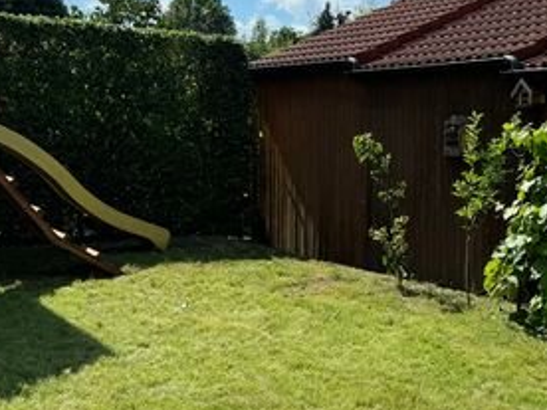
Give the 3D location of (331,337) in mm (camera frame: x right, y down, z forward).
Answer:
(503, 1124, 7785)

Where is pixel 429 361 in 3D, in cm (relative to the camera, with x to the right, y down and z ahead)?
(120, 120, 697)

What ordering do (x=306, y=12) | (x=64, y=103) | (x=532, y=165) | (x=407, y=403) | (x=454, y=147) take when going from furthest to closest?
(x=306, y=12), (x=64, y=103), (x=454, y=147), (x=532, y=165), (x=407, y=403)

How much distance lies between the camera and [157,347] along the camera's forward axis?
7477 millimetres

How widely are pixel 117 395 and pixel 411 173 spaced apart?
235 inches

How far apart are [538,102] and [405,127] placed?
2343 millimetres

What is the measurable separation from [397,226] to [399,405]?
4313mm

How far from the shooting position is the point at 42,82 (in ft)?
42.9

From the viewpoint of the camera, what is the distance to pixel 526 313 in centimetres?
838

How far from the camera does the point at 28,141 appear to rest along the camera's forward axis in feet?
39.4

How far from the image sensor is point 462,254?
34.0 ft

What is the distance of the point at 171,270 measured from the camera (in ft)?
36.5

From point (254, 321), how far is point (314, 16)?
146 ft

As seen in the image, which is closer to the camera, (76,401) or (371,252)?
(76,401)

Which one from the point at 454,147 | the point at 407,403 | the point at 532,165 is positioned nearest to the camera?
the point at 407,403

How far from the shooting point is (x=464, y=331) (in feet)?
26.2

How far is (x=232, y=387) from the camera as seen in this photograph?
249 inches

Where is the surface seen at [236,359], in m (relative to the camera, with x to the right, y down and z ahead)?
(-0.26, 1.17, 7.07)

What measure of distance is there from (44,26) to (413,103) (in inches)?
208

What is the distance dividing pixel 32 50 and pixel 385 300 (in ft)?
21.2

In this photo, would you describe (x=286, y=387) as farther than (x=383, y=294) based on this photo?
No

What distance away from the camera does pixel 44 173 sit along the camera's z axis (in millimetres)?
11694

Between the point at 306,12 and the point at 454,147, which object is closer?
the point at 454,147
